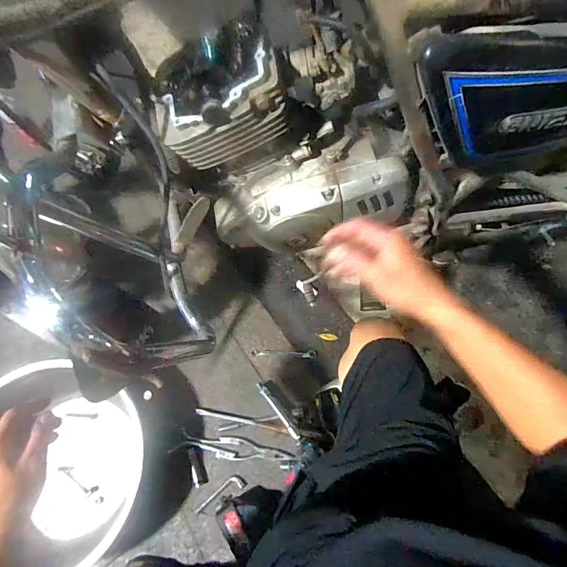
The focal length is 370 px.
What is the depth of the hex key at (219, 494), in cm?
82.4
